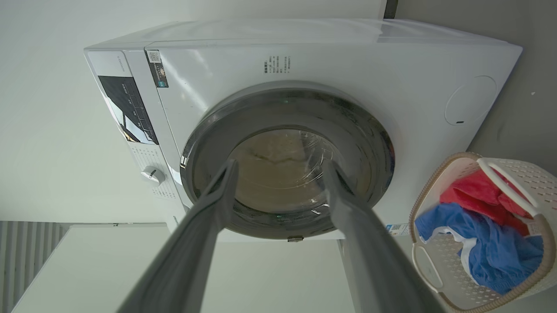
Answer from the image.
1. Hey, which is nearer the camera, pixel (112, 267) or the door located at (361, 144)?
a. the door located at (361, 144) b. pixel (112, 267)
a
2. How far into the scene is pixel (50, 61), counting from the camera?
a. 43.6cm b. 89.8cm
b
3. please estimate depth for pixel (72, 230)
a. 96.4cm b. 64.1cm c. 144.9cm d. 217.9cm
c
